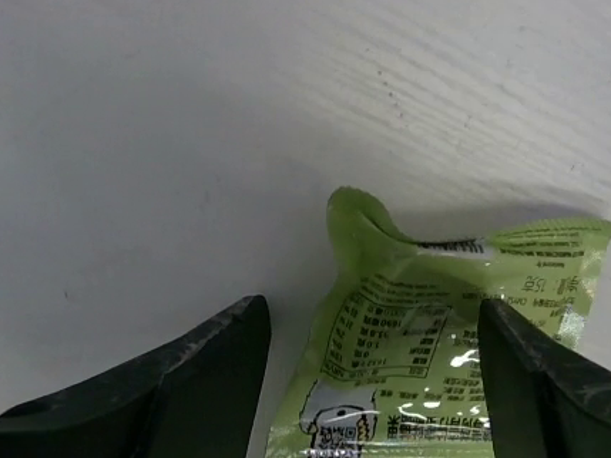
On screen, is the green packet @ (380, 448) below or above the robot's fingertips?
below

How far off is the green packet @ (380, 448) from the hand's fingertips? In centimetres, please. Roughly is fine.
4cm

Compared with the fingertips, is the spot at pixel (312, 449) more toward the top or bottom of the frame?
bottom

